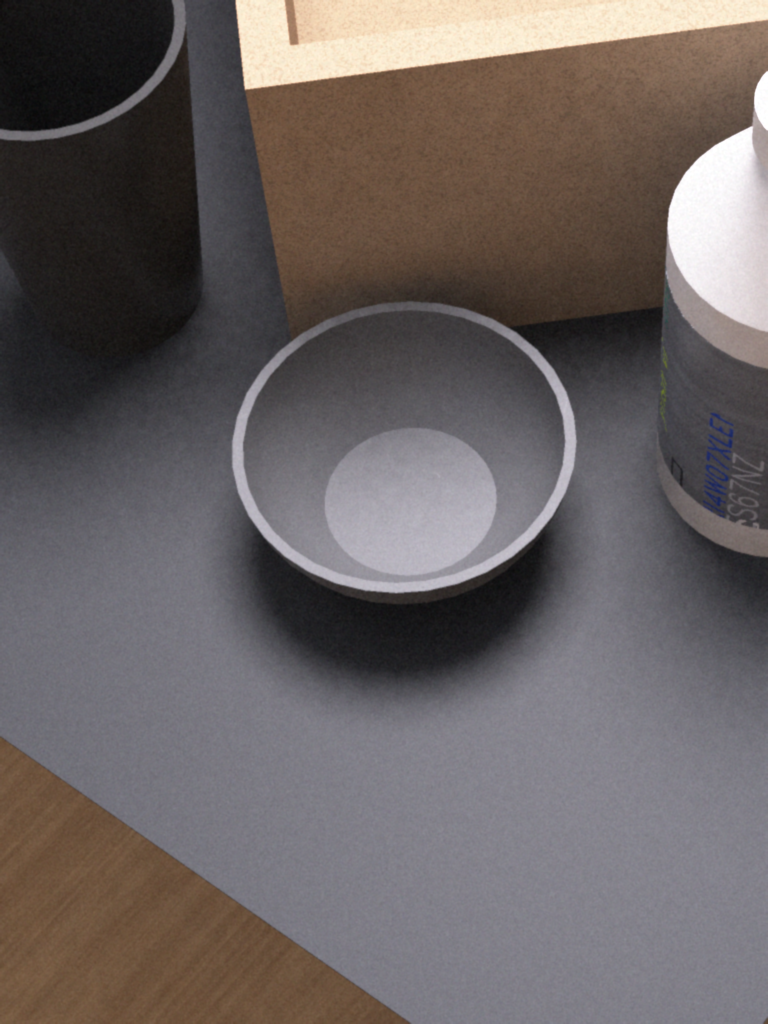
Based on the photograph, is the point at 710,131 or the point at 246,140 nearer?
the point at 710,131

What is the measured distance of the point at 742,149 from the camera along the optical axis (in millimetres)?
562

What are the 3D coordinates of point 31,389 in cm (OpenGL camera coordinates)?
(-10.6, 3.7, -70.2)

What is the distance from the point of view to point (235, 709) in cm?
64.2

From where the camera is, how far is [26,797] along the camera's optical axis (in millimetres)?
1320

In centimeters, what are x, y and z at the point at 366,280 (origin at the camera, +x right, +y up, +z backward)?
(-0.5, 6.7, -67.4)

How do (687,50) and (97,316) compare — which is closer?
(687,50)

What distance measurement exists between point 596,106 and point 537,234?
5.4cm

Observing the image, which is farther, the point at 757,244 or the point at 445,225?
the point at 445,225

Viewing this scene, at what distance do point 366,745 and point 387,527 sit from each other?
0.067 meters

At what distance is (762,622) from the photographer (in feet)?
2.113

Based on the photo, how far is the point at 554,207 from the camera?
0.655 meters

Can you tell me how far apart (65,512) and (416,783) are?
0.136m

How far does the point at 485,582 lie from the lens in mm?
631

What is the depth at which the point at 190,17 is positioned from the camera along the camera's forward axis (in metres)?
0.775

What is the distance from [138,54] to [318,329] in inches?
3.72

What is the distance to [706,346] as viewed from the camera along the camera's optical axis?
0.585 meters
